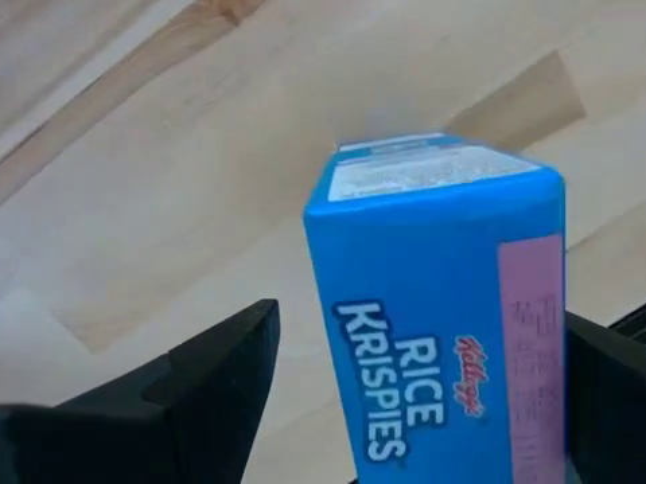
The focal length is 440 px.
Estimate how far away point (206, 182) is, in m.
0.188
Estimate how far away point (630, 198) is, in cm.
20.7
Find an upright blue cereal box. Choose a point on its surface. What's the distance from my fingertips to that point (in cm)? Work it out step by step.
Where the fingertips would meet: at (408, 322), depth ≈ 11.0 cm
Upright blue cereal box: at (439, 291), depth ≈ 7.7 cm
Forward = object depth - fingertip depth = 7.7 - 11.0 = -3.3 cm
Right of the fingertips ≈ 0.2 cm
Down from the fingertips ≈ -1.1 cm
Distance = √(forward² + right² + down²) = √((-3.3)² + 0.2² + (-1.1)²) = 3.5 cm
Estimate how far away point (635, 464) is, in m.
0.069
